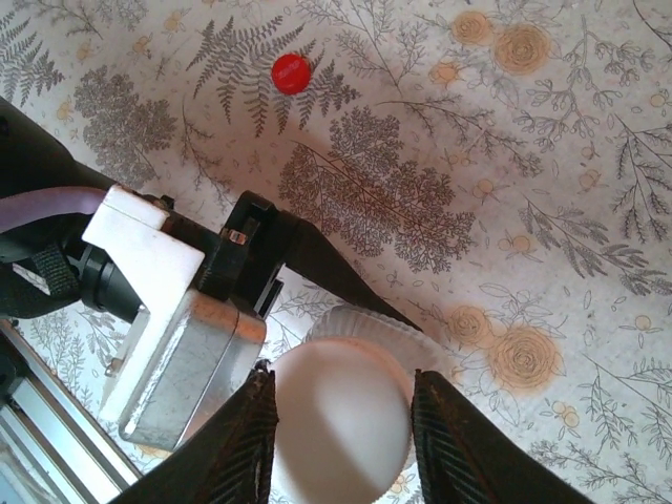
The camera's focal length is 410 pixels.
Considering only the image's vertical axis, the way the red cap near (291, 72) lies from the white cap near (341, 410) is up.
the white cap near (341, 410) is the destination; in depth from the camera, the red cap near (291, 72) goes closer
